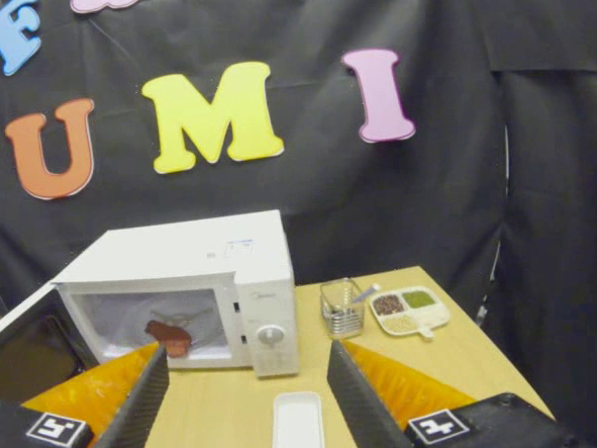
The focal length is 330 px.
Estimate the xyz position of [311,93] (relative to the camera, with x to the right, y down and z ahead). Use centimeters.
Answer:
(4.8, -39.9, 81.7)

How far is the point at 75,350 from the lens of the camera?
43.3cm

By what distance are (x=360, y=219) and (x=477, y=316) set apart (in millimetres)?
749

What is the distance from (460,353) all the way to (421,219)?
518 millimetres

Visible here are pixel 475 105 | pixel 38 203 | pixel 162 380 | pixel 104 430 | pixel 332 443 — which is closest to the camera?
pixel 104 430

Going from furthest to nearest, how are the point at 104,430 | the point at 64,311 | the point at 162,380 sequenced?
1. the point at 64,311
2. the point at 162,380
3. the point at 104,430

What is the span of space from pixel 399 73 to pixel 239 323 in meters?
0.829

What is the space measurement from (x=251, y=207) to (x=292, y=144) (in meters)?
0.228

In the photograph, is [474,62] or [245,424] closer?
[245,424]

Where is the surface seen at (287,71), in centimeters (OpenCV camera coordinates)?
(-1.3, -46.8, 79.2)

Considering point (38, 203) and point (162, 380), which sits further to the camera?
point (38, 203)

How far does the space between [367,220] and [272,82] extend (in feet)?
1.683

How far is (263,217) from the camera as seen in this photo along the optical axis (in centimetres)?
67.6

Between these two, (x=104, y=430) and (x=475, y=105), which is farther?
(x=475, y=105)

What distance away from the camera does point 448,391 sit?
0.091m

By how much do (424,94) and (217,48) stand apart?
23.80 inches

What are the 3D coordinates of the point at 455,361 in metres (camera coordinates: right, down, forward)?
(0.308, 0.286, 0.507)

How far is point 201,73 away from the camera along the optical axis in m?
0.761

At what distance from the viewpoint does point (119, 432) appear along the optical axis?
66 millimetres

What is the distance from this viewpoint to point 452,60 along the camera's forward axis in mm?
797

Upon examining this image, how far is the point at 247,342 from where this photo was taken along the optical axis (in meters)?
0.475

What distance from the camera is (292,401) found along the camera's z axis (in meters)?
0.436

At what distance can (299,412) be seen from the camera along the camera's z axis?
420mm
